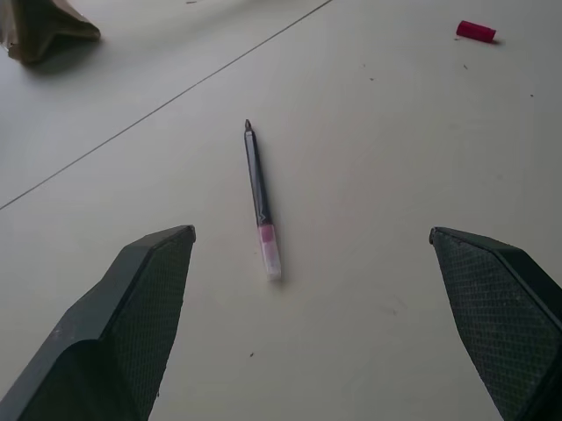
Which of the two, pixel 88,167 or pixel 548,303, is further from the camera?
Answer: pixel 88,167
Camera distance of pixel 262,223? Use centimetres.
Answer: 20.2
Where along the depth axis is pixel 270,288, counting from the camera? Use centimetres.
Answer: 18.0
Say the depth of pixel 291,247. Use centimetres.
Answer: 19.2
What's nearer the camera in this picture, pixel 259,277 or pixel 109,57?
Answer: pixel 259,277
